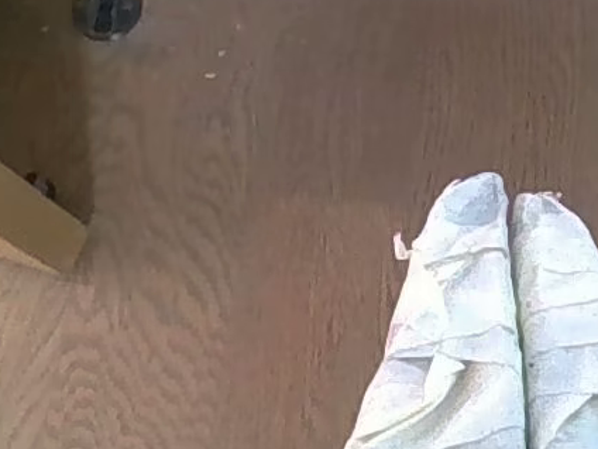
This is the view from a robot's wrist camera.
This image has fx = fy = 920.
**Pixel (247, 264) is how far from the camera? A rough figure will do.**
Approximately 76 cm

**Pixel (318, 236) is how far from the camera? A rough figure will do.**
Approximately 76 cm

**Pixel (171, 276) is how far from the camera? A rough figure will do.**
Approximately 77 cm

